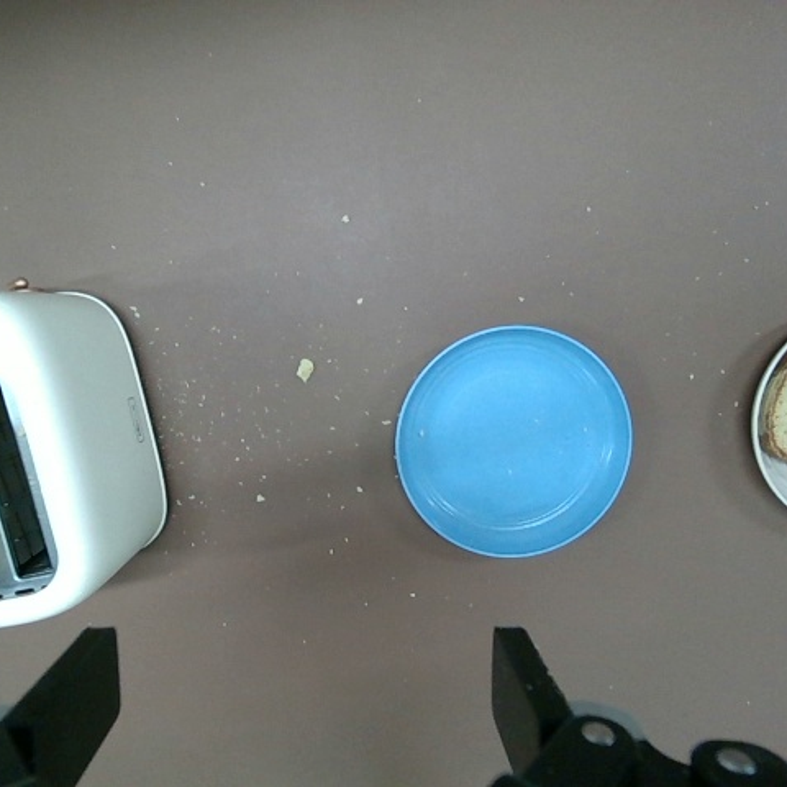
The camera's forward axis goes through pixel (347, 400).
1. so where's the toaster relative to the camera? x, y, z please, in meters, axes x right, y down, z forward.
(-0.202, -0.019, 0.398)
